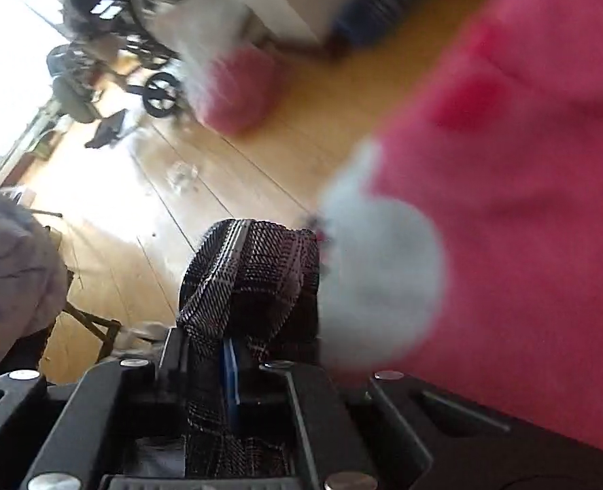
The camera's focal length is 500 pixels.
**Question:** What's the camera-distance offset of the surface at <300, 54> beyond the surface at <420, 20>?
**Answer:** 0.18 metres

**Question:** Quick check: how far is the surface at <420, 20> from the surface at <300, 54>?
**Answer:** 0.31 metres

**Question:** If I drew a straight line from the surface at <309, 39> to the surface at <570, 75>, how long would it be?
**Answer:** 1.03 metres

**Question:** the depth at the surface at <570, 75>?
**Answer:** 0.19 metres

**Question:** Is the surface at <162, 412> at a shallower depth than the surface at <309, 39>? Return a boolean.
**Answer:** true

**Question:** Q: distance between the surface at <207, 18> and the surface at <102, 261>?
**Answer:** 0.69 metres

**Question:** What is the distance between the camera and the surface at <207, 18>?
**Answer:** 1.17 metres

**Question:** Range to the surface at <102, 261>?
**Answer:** 1.27 metres

